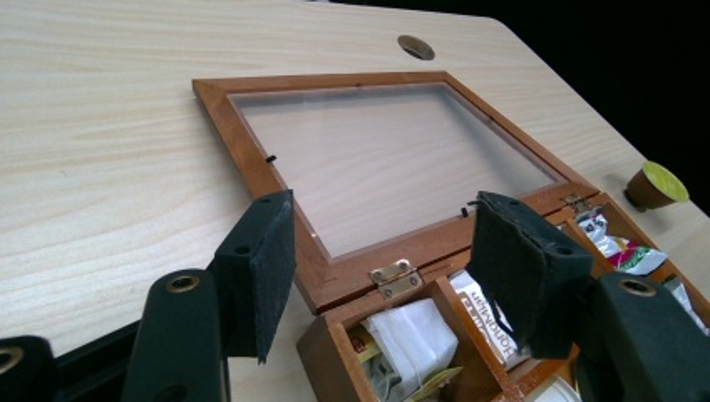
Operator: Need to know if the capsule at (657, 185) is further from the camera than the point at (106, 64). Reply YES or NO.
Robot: YES
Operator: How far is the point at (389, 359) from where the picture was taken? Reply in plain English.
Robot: From where the picture was taken, the point at (389, 359) is about 15.4 centimeters away.
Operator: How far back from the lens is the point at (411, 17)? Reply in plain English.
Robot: Looking through the camera, the point at (411, 17) is about 48.3 centimeters away.
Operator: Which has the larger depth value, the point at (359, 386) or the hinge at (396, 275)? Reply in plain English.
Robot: Of the point at (359, 386) and the hinge at (396, 275), the one sitting further away is the hinge at (396, 275).
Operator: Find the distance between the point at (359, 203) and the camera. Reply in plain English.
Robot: Seen from the camera, the point at (359, 203) lies at a depth of 26.1 centimeters.
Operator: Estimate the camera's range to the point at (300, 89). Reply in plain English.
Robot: The distance from the camera to the point at (300, 89) is 29.4 centimeters.
